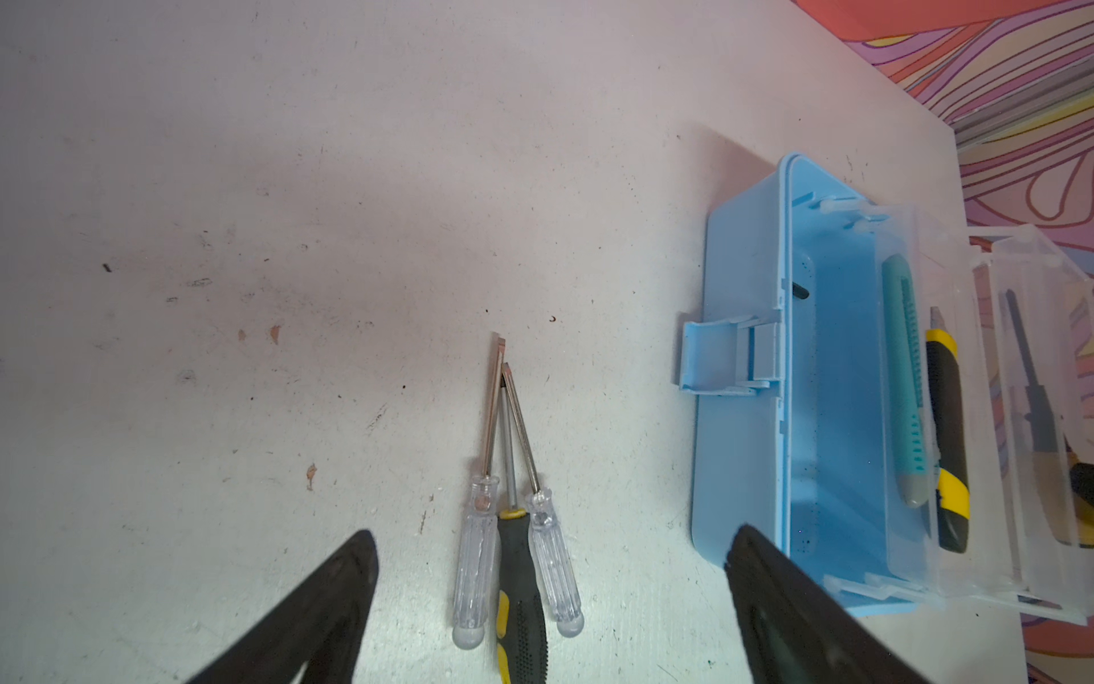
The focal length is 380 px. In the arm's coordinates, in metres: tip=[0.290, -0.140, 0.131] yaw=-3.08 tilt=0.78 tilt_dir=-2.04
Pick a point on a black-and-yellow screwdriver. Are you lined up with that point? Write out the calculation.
Black-and-yellow screwdriver: pixel (522, 628)
Spot straight below the gripper: (442, 480)
Gap right in the picture ≈ 0.037 m
Gap up in the picture ≈ -0.064 m
Picture right, in the arm's axes = (cos(yaw), sin(yaw)) = (cos(-3.08), sin(-3.08)) = (-0.998, -0.062)
Picture up, in the arm's axes = (-sin(yaw), cos(yaw)) = (0.062, -0.998)
Move = gap right * picture right + gap up * picture up = 0.037 * (-0.998, -0.062) + (-0.064) * (0.062, -0.998) = (-0.041, 0.062) m
New position = tip + move = (0.290, -0.140) + (-0.041, 0.062) = (0.249, -0.078) m
Distance to move = sqrt((-0.041)^2 + 0.062^2) = 0.074 m
Lined up (within 0.02 m)? 0.074 >= 0.02, so no
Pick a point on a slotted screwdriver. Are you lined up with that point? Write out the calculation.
Slotted screwdriver: pixel (548, 545)
Spot straight below the gripper: (442, 480)
Gap right in the picture ≈ 0.058 m
Gap up in the picture ≈ -0.036 m
Picture right, in the arm's axes = (cos(yaw), sin(yaw)) = (cos(-3.08), sin(-3.08)) = (-0.998, -0.062)
Picture up, in the arm's axes = (-sin(yaw), cos(yaw)) = (0.062, -0.998)
Move = gap right * picture right + gap up * picture up = 0.058 * (-0.998, -0.062) + (-0.036) * (0.062, -0.998) = (-0.060, 0.032) m
New position = tip + move = (0.290, -0.140) + (-0.060, 0.032) = (0.230, -0.108) m
Distance to move = sqrt((-0.060)^2 + 0.032^2) = 0.068 m
Lined up (within 0.02 m)? 0.068 >= 0.02, so no
